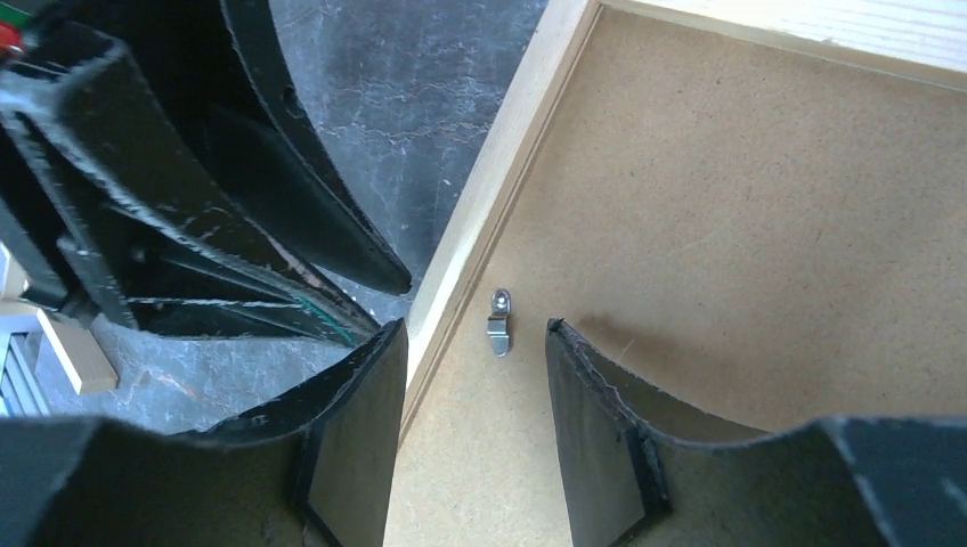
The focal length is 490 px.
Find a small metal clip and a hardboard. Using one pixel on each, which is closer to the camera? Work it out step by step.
Small metal clip: at (498, 333), depth: about 17.0 cm
Hardboard: at (733, 233), depth: about 13.5 cm
Depths: 13.5 < 17.0
Closer: hardboard
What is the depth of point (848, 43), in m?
0.12
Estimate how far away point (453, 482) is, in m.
0.18
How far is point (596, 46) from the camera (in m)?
0.16
